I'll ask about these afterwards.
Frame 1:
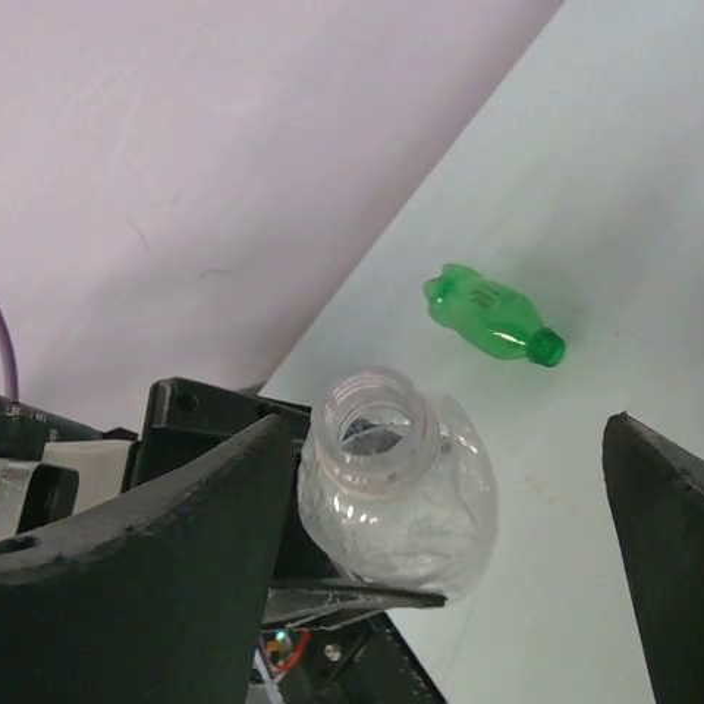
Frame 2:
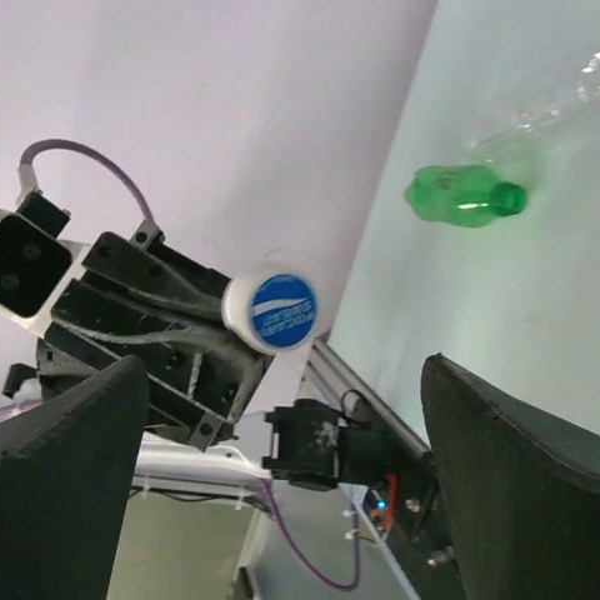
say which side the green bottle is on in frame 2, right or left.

right

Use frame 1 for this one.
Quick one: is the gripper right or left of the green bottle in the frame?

left

